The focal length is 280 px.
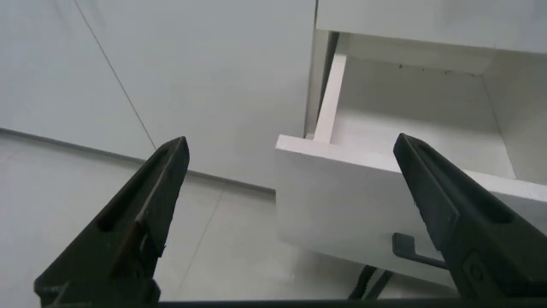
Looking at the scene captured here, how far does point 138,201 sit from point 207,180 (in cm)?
65.7

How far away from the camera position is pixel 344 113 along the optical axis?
48.7cm

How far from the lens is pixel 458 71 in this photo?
543mm

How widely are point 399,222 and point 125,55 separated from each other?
0.471m

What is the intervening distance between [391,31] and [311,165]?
203 mm

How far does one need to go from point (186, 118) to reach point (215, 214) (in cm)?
25.9

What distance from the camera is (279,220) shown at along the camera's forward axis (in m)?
0.328

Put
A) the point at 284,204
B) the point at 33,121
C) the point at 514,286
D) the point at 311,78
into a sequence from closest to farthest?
the point at 514,286, the point at 284,204, the point at 311,78, the point at 33,121

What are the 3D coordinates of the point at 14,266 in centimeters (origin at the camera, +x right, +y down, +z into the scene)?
(-57.1, 24.5, 62.3)

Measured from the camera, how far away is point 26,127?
757 millimetres

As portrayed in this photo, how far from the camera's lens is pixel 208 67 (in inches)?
16.79

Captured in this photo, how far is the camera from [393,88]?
1.709 ft

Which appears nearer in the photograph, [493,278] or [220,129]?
[493,278]

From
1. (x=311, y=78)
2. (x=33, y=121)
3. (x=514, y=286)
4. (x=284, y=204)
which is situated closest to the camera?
(x=514, y=286)

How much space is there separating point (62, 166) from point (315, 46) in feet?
2.580

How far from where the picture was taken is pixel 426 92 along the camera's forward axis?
0.513 metres

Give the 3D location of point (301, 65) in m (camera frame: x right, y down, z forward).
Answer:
(0.044, -0.127, 0.381)

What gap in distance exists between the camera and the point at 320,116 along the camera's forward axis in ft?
1.017

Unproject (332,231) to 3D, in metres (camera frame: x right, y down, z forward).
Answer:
(0.073, 0.084, 0.314)

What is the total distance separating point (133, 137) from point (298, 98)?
0.418m

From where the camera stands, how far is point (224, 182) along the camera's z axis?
724mm

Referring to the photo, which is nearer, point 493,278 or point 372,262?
point 493,278
